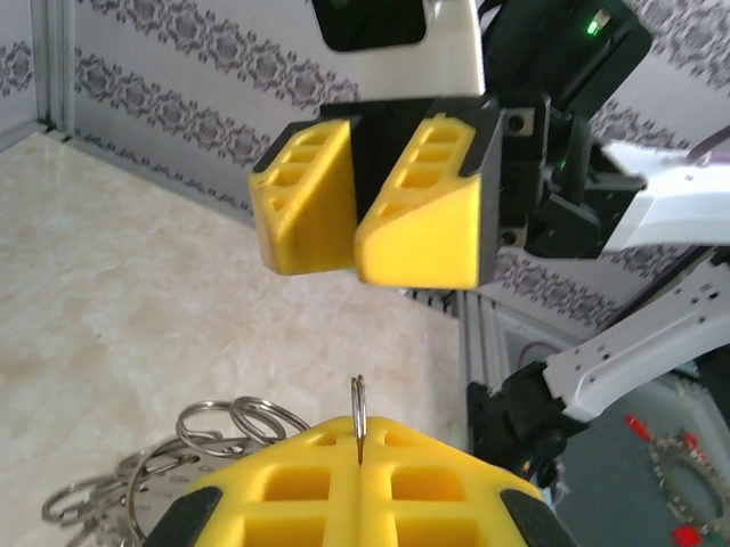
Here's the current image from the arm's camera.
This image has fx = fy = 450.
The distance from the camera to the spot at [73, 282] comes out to 19.9 inches.
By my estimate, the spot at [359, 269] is 4.6 inches from the camera.
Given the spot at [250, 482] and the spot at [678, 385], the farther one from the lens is the spot at [678, 385].
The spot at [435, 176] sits 5.0 inches from the camera.
